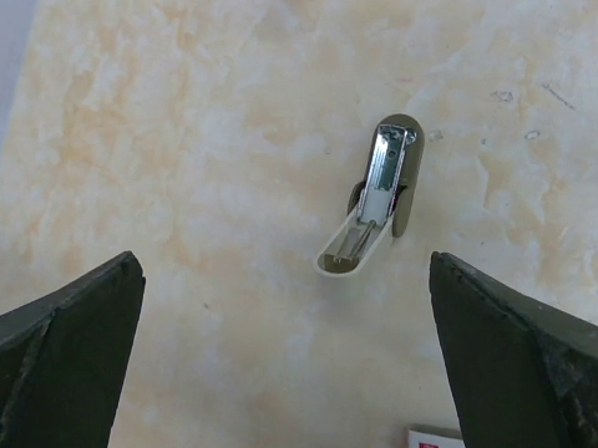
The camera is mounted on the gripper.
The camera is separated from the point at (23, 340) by 8.3 cm.
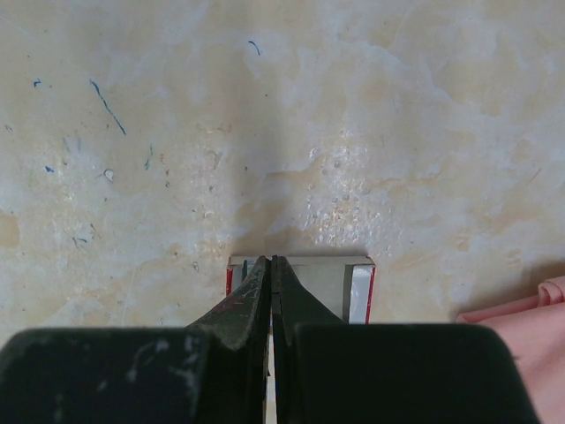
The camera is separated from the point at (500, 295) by 17.6 cm.
